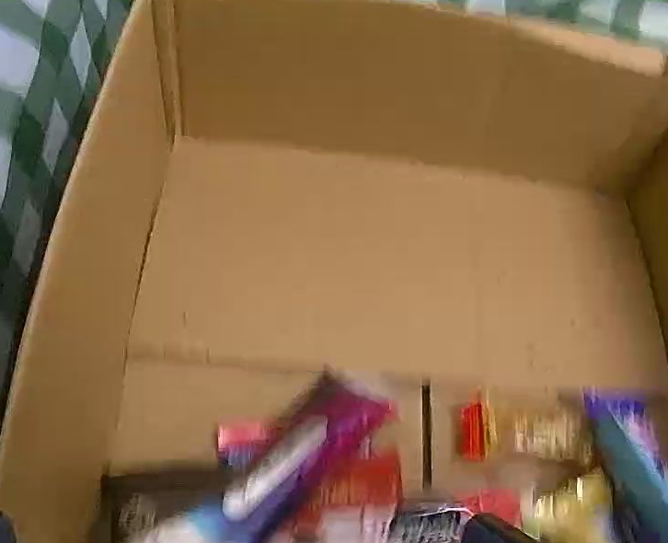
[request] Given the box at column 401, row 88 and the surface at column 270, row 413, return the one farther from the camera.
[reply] the box at column 401, row 88
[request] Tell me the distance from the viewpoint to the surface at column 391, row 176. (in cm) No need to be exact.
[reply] 36cm
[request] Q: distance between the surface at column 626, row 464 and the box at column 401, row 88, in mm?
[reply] 202mm
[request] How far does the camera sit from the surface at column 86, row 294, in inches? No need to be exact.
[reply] 9in
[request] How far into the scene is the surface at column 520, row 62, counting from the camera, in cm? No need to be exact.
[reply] 31cm
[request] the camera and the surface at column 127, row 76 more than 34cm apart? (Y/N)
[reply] N
